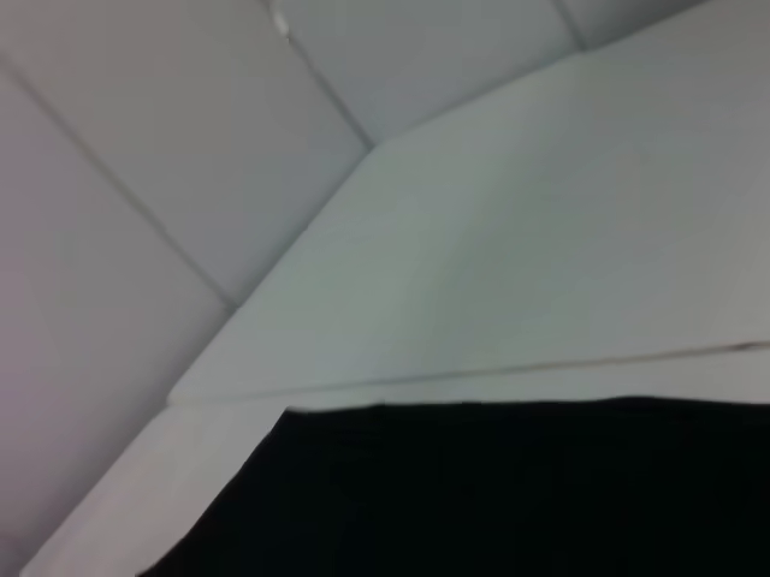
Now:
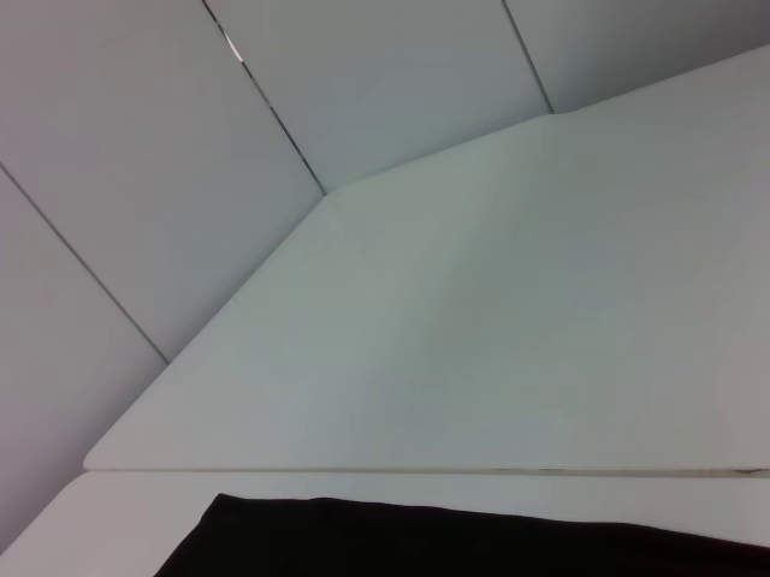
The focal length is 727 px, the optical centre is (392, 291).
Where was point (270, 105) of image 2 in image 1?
[313, 65]
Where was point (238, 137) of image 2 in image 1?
[286, 98]
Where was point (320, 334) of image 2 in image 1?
[369, 272]
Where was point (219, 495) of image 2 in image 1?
[286, 410]
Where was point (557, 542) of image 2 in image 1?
[575, 417]
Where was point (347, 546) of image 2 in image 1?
[397, 438]
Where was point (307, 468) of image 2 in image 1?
[361, 382]
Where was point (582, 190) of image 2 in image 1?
[610, 120]
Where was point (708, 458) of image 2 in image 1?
[708, 337]
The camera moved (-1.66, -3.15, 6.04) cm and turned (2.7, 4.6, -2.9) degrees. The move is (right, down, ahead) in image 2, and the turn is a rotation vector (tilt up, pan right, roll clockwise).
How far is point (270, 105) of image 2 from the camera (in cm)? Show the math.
Same point in image 1: (313, 65)
Lens distortion: small
Without the rotation = (313, 65) rotated by (-2.7, -4.6, 2.9) degrees = (266, 95)
Shift in y = 95 − 105 = -10 px
Pixels from centre = 95 − 291 = -196 px
Depth = (focal length × move down − pixels from centre × move ahead) ÷ shift = (727 × (-3.15) − (-196) × 6.04) ÷ (-10) = (-2290.05 − (-1183.84)) ÷ (-10) = -1106.21 ÷ (-10) = 110.6 cm
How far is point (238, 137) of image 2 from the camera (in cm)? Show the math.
Same point in image 1: (286, 98)
Lens distortion: small
Without the rotation = (286, 98) rotated by (-2.7, -4.6, 2.9) degrees = (236, 125)
Shift in y = 125 − 137 = -12 px
Pixels from centre = 125 − 291 = -166 px
Depth = (focal length × move down − pixels from centre × move ahead) ÷ shift = (727 × (-3.15) − (-166) × 6.04) ÷ (-12) = (-2290.05 − (-1002.64)) ÷ (-12) = -1287.41 ÷ (-12) = 107.3 cm
